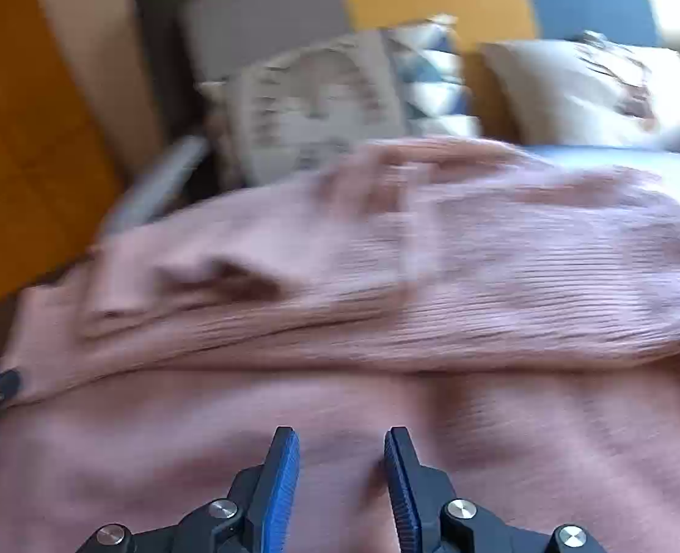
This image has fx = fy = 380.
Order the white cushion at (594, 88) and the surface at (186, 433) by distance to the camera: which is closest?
surface at (186, 433)
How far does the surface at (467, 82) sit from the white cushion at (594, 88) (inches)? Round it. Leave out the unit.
10
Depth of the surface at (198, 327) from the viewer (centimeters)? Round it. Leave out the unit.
15
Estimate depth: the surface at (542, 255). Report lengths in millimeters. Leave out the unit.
132
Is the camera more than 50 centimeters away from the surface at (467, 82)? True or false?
True.
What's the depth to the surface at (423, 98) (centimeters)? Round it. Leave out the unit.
62
